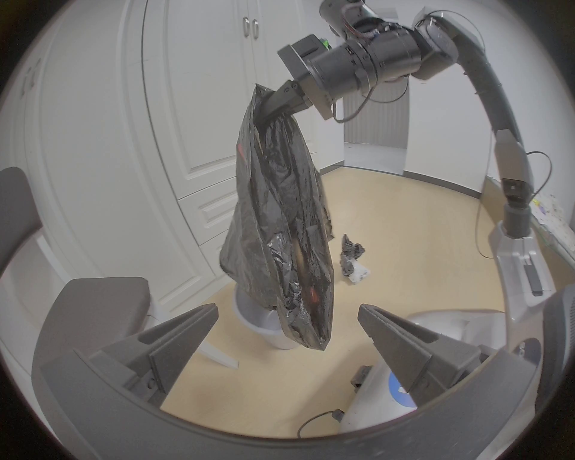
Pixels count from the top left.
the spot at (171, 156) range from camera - 0.361 m
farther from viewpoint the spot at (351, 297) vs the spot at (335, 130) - the spot at (335, 130)
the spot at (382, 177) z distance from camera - 1.787 m
